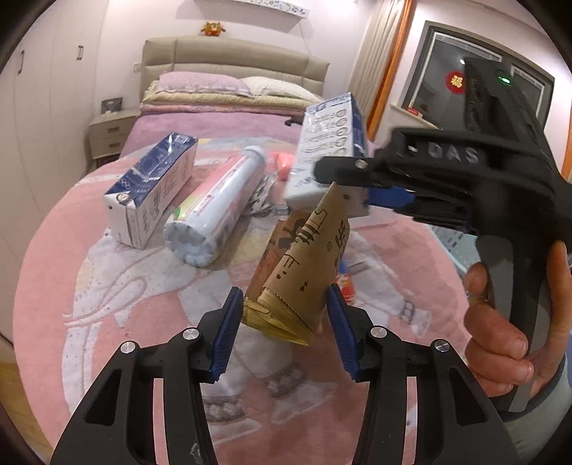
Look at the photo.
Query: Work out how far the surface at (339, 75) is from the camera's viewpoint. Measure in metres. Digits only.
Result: 2.142
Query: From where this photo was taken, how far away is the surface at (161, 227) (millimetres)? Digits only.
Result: 195
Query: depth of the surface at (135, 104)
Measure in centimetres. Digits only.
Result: 142.8
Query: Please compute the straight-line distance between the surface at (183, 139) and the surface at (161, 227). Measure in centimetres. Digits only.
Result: 10.0
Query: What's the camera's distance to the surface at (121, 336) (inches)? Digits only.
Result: 4.5
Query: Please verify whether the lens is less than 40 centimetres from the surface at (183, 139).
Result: Yep
